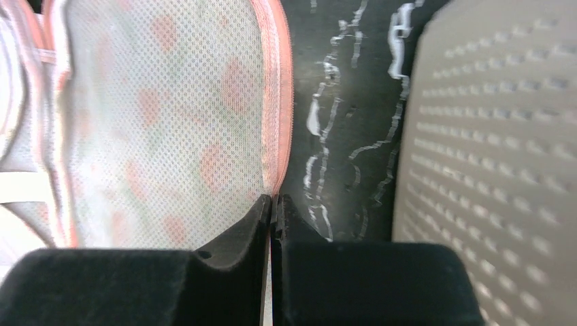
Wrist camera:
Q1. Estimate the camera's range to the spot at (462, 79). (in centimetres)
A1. 14.3cm

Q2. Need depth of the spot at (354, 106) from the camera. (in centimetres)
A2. 22.2cm

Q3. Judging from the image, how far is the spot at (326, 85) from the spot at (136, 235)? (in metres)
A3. 0.176m

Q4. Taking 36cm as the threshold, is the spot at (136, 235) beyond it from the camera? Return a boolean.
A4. false

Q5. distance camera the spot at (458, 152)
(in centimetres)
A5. 14.2cm

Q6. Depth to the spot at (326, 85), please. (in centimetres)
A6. 21.8cm

